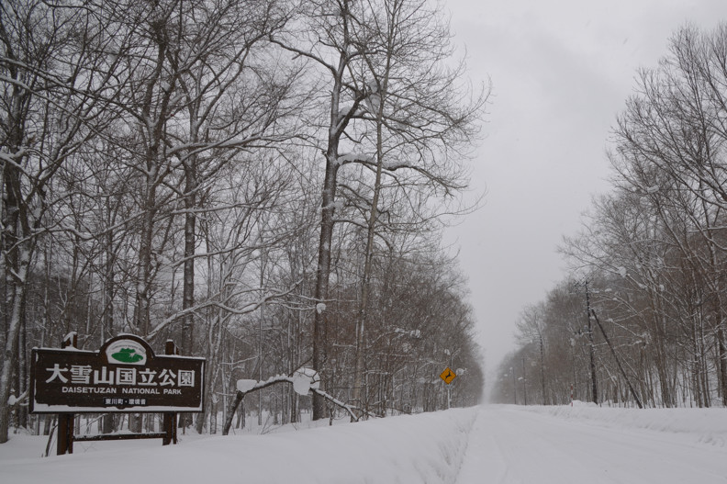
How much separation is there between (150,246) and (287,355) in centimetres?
1843

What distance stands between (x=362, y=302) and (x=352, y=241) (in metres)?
6.03

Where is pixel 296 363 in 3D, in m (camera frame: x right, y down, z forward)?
(-3.04, 5.54, 21.16)

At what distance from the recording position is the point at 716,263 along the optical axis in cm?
1780

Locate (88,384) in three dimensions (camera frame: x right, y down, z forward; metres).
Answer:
(-2.50, 1.30, 4.21)

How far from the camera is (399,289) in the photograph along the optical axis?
1596 centimetres

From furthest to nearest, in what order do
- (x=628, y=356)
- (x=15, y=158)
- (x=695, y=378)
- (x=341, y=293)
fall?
(x=628, y=356) > (x=695, y=378) > (x=341, y=293) > (x=15, y=158)

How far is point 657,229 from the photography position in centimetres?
2344

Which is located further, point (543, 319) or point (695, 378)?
point (543, 319)

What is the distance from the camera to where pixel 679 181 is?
1489cm

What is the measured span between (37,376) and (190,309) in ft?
12.5

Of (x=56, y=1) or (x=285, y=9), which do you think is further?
(x=285, y=9)

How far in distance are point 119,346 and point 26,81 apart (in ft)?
19.8

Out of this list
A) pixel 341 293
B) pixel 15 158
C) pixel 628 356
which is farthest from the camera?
pixel 628 356

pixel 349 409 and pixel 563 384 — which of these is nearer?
pixel 349 409

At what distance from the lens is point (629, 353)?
122 ft

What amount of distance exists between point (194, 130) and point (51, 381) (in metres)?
7.34

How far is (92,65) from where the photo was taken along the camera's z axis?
6480 millimetres

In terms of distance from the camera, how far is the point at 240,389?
21.5 feet

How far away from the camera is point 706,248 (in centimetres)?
1942

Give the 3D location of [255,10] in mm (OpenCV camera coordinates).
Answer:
(-1680, -3602, 7203)

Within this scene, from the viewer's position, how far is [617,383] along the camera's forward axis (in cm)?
3688

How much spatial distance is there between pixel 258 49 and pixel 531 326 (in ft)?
208
